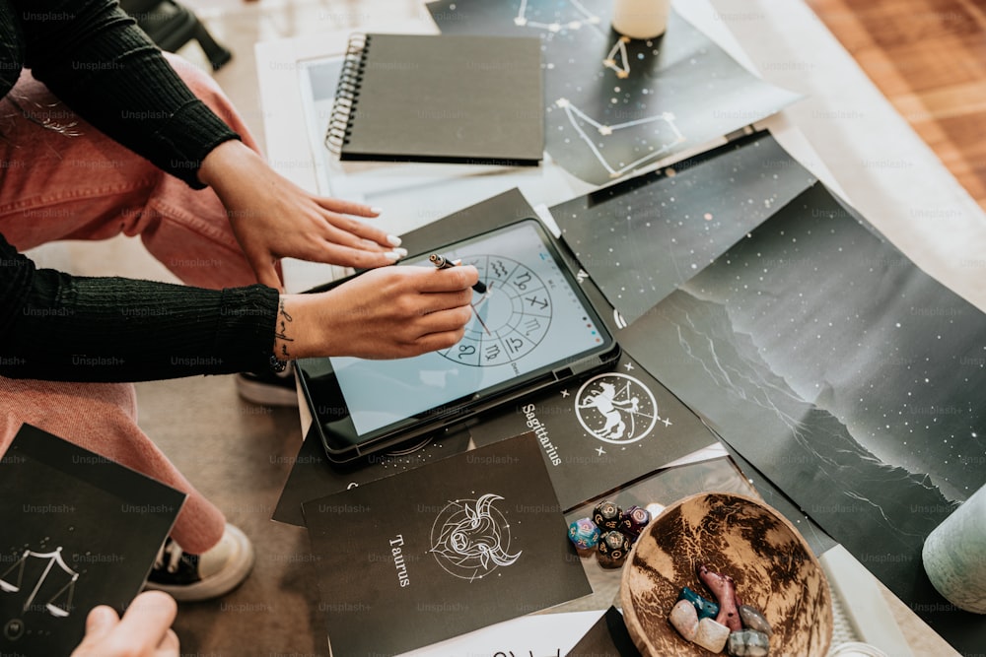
**Question:** Estimate the distance that separates pixel <506, 377> and the spiral notebook at pixel <440, 100>. Round it. Write numbers in words.
**Answer:** Thirty-one centimetres.

**Question:** I'd like the distance from the camera to pixel <572, 238>. Round it. Write numbers in words.
**Answer:** Seventy-nine centimetres.

**Question:** Report the depth value at the spiral notebook at pixel <440, 100>. Round it. Write numbers in words.
**Answer:** Eighty-seven centimetres.

**Question:** Pixel <226, 330> from the star chart poster at pixel <677, 219>, distance? Round it. Write numbers in words.
**Answer:** Thirty-nine centimetres.

**Question:** distance camera the star chart poster at pixel <677, 219>
Round it. Write numbers in words.
**Answer:** Eighty centimetres.

